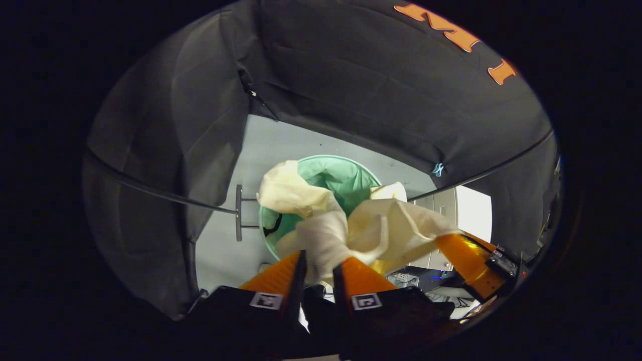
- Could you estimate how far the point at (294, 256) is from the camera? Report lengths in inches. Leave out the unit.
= 4.7
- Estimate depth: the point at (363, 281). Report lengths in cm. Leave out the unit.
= 8.1
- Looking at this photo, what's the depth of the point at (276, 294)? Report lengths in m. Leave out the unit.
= 0.067
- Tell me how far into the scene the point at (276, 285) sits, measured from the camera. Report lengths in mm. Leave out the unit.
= 77
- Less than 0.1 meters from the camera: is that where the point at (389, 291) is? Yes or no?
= Yes
